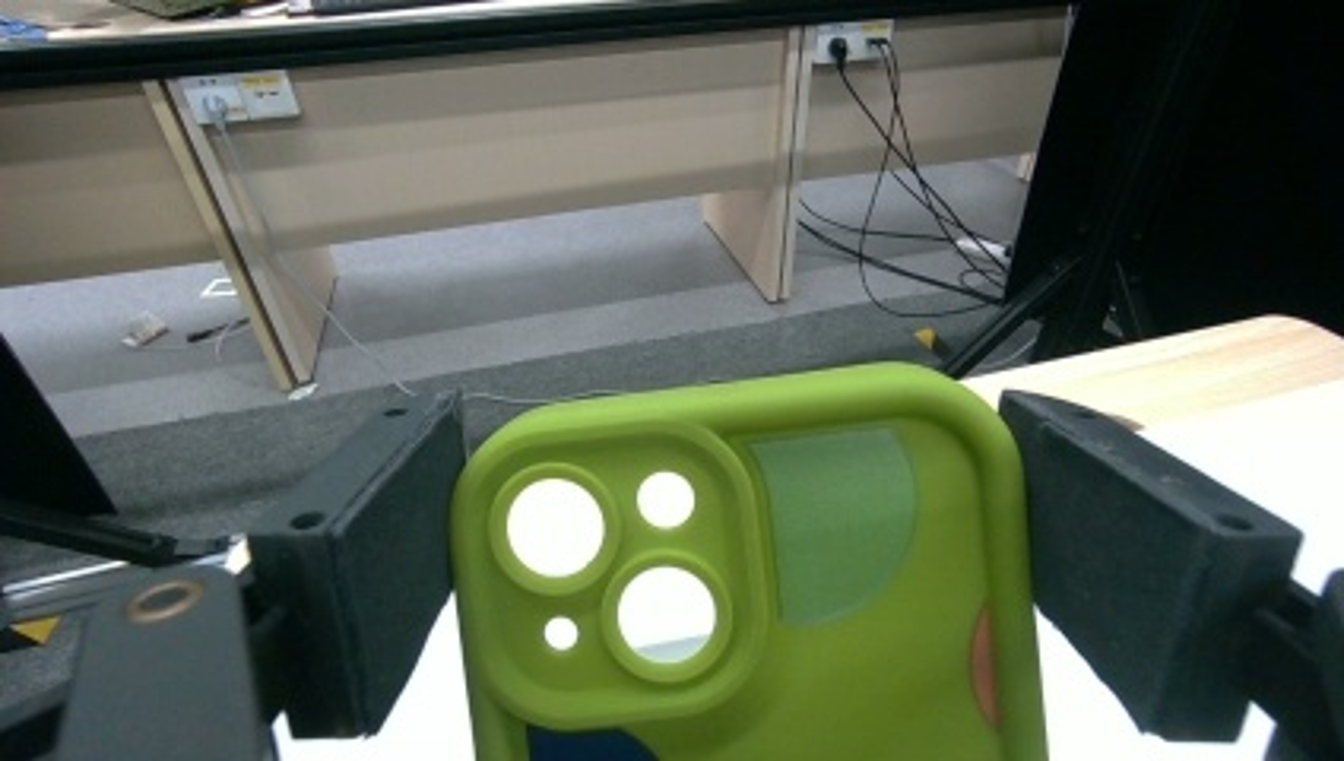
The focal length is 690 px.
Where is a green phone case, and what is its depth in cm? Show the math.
Pixel: (809, 493)
Edges: (454, 562), (1025, 562)
Size in the image = 1025 - 454 = 571 px
True size ≈ 7.4 cm
Distance from the camera = focal length × true size / size in the image = 690 × 7.4 / 571 = 8.9 cm
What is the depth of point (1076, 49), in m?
1.120
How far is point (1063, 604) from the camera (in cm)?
8.5
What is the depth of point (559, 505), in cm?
8.9
